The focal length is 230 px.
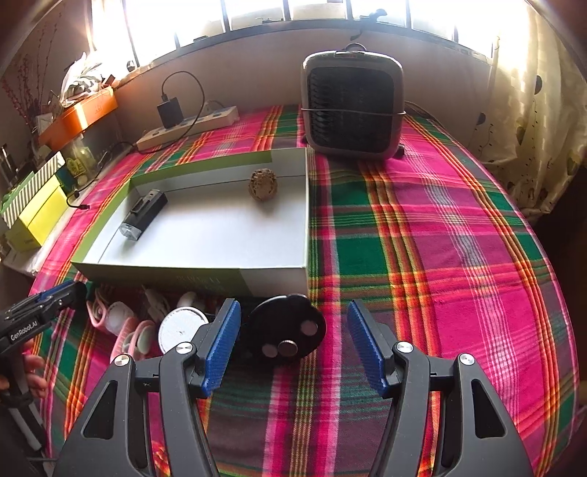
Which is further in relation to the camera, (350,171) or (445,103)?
(445,103)

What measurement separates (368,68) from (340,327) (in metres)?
0.237

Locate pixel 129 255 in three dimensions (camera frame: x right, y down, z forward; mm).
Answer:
(-172, 9, 194)

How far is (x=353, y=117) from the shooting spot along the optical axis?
0.694 ft

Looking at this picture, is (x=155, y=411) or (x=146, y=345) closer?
(x=155, y=411)

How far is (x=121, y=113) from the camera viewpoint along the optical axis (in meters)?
0.433

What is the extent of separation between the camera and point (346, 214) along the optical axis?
198mm

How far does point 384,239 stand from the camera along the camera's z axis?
0.570ft

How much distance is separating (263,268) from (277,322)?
30mm

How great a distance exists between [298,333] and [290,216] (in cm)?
11.4

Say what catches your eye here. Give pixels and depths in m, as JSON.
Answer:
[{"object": "black disc", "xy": [288, 330], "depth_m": 0.112}]

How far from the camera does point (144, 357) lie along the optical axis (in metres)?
0.125

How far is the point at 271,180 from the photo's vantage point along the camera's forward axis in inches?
7.99

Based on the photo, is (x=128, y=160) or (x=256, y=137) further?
(x=128, y=160)

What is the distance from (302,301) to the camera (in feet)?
0.367

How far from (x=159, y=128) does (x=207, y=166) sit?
15.21 inches

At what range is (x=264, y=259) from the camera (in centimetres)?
17.2

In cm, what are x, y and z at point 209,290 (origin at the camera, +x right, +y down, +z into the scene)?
(-5.7, 3.1, 14.7)
